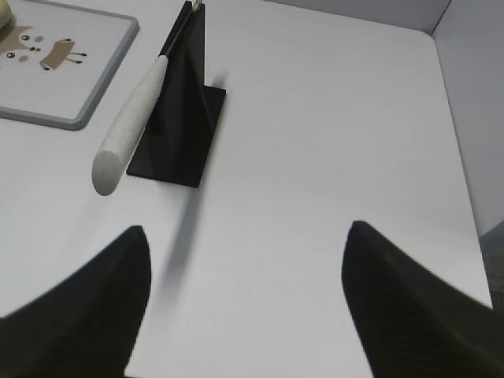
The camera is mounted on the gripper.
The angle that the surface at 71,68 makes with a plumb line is 89°.
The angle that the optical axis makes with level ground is 56°.
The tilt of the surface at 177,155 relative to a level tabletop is 86°.
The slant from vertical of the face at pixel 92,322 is 6°.
